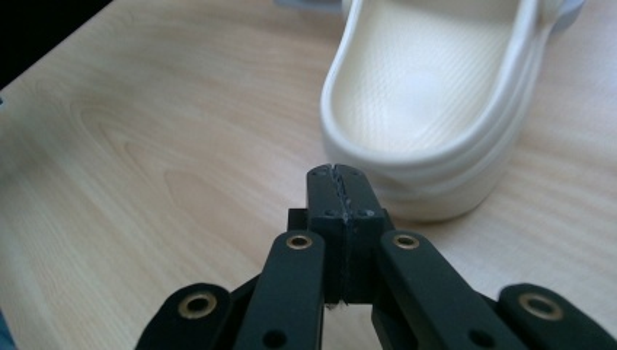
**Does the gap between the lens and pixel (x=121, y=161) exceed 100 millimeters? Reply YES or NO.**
YES

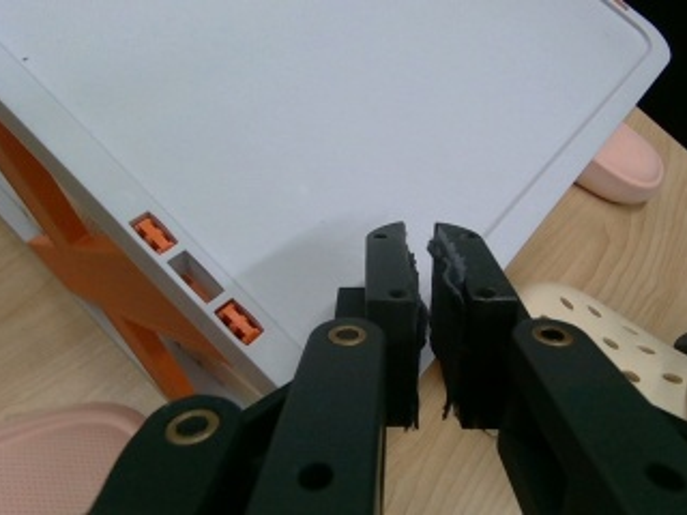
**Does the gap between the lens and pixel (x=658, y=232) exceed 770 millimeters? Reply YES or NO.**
NO

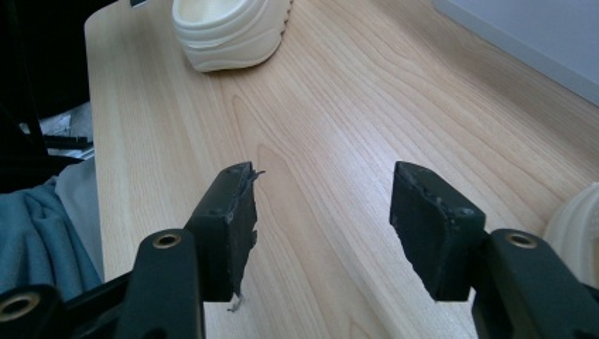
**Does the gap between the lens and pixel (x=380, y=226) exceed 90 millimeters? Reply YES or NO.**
YES

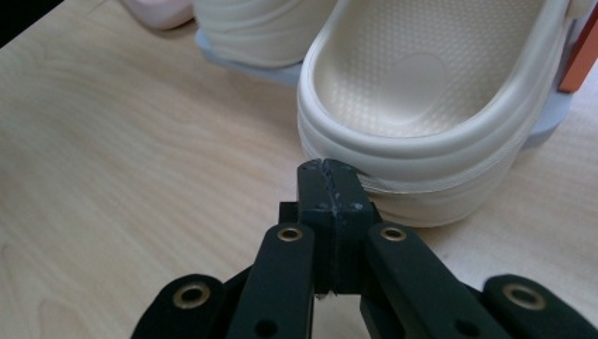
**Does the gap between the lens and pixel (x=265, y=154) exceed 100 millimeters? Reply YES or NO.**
YES

